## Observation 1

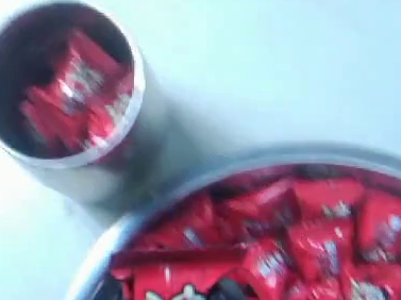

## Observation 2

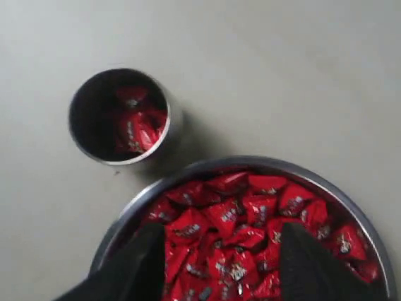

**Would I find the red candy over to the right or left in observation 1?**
Right.

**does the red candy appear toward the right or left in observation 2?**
Right.

